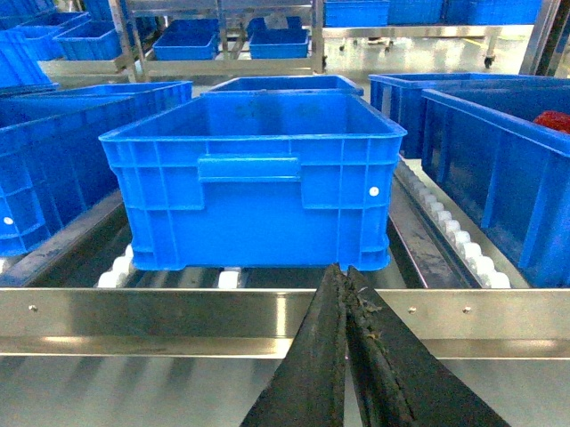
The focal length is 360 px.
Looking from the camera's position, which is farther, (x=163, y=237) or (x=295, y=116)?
(x=295, y=116)

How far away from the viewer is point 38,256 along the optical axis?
441mm

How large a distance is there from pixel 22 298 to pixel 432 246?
453 mm

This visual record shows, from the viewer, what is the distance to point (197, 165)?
355 mm

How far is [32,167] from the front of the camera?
0.48 m

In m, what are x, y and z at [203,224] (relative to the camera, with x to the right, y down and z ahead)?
(-0.095, 0.004, 0.386)

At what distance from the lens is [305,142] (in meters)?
0.34

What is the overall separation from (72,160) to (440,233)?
583 millimetres

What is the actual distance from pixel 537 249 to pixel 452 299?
0.12 m

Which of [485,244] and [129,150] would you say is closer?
[129,150]

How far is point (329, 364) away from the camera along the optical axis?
0.210ft

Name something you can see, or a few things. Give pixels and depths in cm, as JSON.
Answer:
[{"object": "rail", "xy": [161, 321], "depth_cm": 37.3}, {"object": "crate", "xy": [250, 187], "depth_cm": 36.3}]

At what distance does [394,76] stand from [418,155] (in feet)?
1.21

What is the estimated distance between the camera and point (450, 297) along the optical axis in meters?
0.35

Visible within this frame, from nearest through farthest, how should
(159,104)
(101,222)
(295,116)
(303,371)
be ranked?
(303,371)
(101,222)
(295,116)
(159,104)

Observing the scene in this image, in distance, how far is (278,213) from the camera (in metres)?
0.38

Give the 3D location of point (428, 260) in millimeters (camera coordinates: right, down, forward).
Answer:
(156, 44, 403)

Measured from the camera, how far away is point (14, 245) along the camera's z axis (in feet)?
1.52
